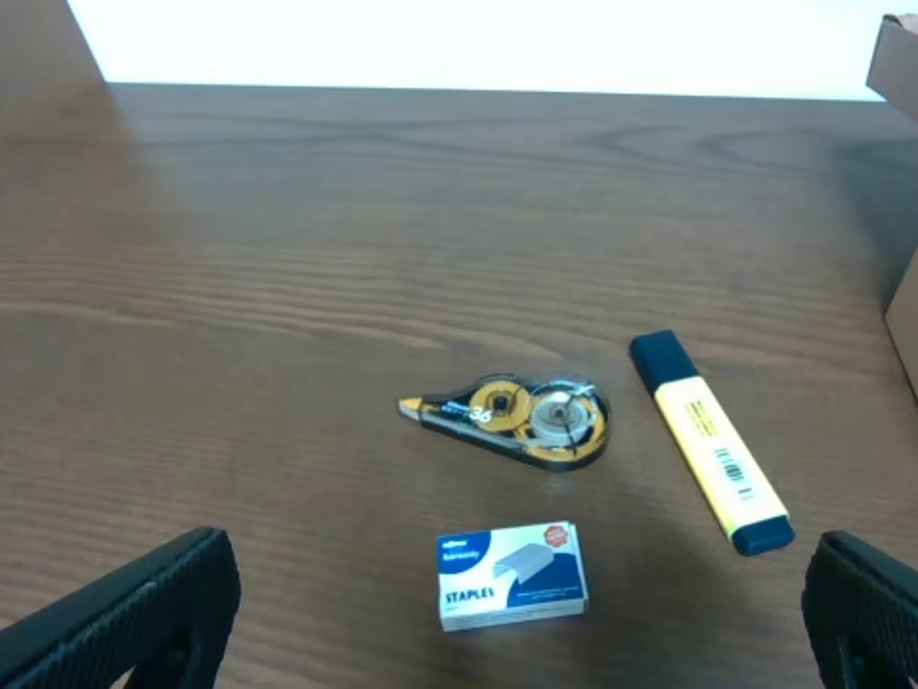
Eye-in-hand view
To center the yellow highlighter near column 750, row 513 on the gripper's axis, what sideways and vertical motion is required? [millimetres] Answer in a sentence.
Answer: It's 91 mm to the right and 91 mm down in the gripper's frame.
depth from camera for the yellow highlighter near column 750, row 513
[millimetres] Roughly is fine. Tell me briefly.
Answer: Roughly 239 mm.
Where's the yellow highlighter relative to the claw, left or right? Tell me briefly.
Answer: Right, as far as I can tell.
